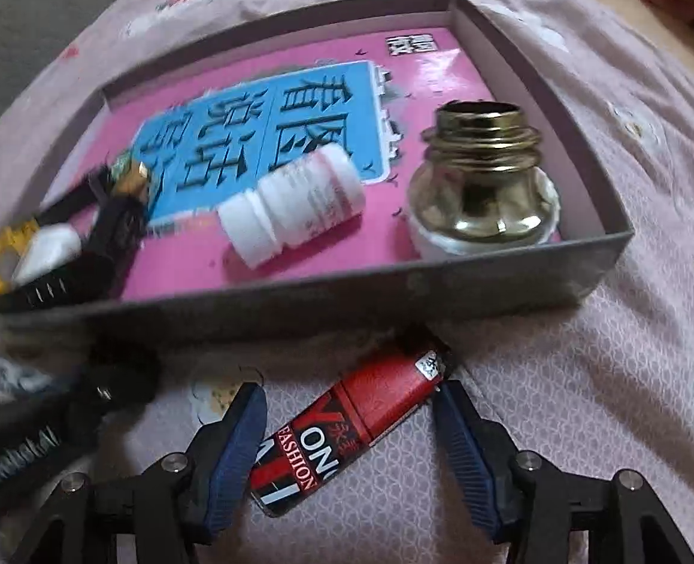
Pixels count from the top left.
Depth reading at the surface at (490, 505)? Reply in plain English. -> The camera is 63 mm from the surface at (490, 505).
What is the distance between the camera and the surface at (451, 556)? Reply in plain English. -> 83 mm or so.
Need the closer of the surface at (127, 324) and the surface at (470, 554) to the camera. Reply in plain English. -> It's the surface at (470, 554).
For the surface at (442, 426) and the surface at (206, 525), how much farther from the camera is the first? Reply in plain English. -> Looks like 42 mm.
